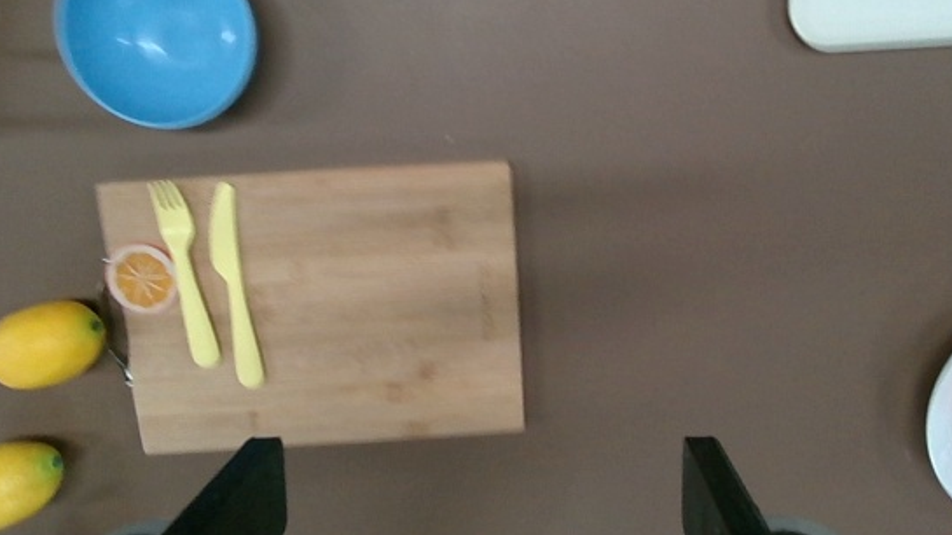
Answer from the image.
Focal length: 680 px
Input: will need to grip the board, how wide is it
Output: 0.331 meters
Input: For this image, determine the depth of the board.
Output: 0.560 meters
